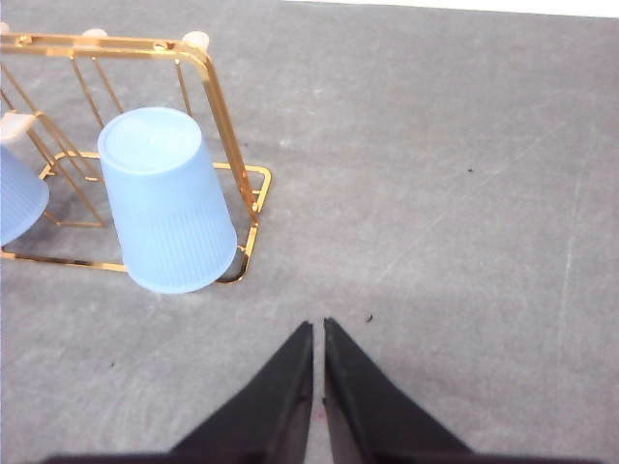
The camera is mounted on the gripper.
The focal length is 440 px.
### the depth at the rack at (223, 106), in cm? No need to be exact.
~29 centimetres

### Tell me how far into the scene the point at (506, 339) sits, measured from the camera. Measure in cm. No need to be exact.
~32 centimetres

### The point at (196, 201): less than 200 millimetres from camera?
No

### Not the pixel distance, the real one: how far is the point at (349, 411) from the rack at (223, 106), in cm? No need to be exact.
~25 centimetres

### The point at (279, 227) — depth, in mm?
~392 millimetres

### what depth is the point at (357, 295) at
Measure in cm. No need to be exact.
~35 centimetres

